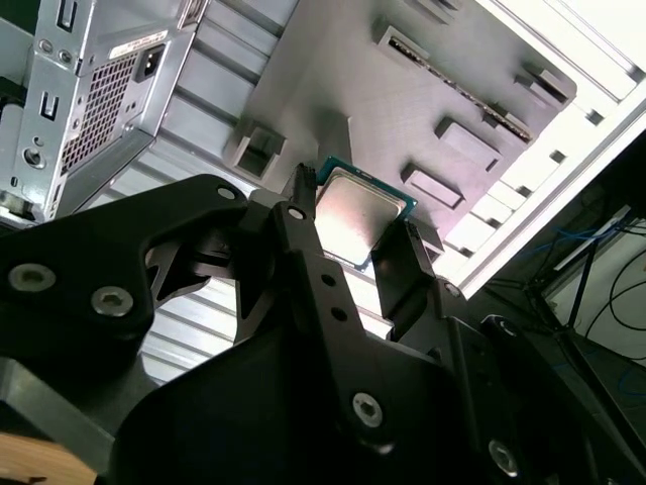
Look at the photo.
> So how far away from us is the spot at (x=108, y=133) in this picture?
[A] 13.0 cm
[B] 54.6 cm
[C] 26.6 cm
C
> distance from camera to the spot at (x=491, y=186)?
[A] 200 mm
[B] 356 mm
B
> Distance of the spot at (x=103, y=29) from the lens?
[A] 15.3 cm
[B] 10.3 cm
A
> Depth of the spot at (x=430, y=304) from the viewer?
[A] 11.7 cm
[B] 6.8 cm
A
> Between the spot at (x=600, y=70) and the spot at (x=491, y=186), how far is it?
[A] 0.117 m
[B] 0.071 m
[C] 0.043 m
A
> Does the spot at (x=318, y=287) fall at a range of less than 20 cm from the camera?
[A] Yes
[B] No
A
